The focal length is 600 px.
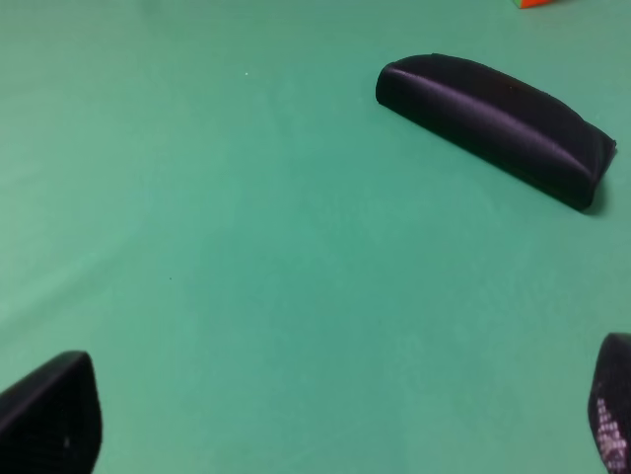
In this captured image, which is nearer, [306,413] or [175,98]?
[306,413]

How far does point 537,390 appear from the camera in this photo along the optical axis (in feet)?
1.149

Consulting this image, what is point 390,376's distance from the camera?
1.168 feet

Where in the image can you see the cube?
(537, 3)

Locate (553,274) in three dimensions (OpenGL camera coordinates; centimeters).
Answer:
(15.5, -2.6, -39.1)

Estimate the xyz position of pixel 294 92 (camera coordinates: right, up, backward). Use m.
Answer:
(-0.016, 0.115, -0.488)

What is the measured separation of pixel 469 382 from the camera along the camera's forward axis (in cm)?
35.3

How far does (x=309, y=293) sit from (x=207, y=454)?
113 millimetres

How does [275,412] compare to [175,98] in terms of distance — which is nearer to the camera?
[275,412]

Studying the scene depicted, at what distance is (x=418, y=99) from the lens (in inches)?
17.67

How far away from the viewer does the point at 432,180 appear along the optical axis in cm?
43.5

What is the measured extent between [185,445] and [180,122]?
24.7 centimetres

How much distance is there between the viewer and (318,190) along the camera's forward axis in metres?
0.433

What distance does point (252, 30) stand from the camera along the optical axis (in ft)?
1.743

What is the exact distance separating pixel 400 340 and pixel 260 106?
0.223 metres

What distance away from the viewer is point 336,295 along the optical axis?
1.266ft

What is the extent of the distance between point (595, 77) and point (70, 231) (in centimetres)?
41.9

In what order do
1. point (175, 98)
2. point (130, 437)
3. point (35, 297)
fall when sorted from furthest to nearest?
point (175, 98) > point (35, 297) > point (130, 437)
